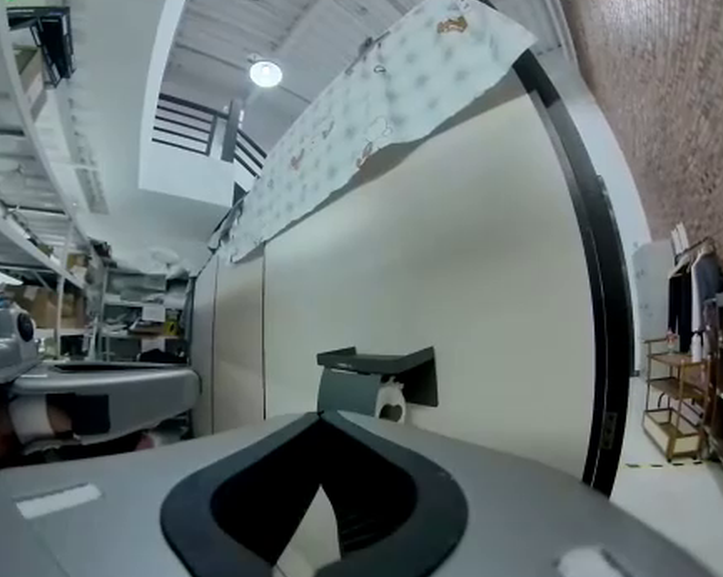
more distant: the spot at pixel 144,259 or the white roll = spot at pixel 144,259
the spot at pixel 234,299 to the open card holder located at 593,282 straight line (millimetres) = no open card holder visible
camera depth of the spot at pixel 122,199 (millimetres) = 1997
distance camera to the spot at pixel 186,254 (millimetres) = 2998
